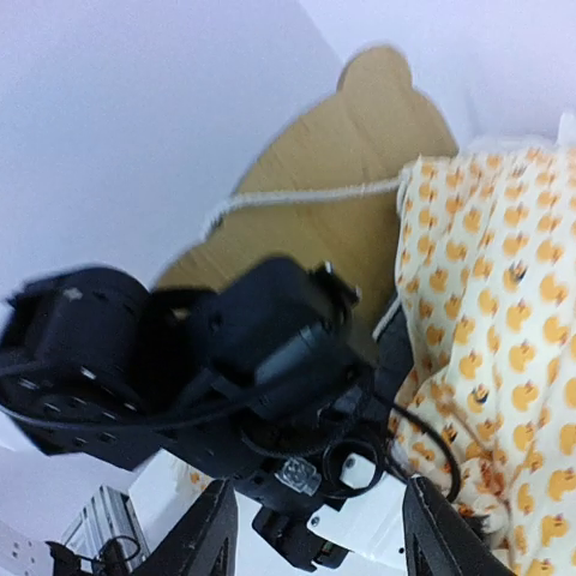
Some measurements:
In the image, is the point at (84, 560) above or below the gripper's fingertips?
below
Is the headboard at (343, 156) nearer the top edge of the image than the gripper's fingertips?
yes
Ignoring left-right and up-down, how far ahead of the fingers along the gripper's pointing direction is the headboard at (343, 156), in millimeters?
292
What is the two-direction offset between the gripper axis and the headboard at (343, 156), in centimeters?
right 2.2 / up 3.8
